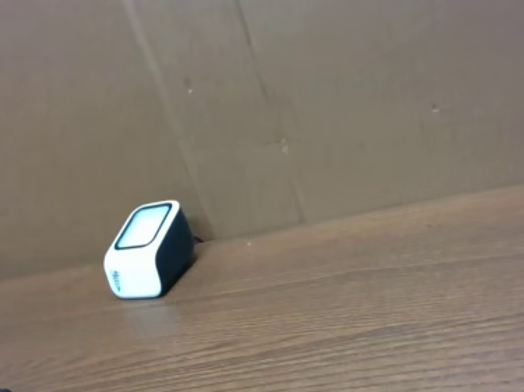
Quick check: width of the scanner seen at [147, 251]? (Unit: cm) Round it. 14 centimeters.
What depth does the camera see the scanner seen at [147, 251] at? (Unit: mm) 575 millimeters.
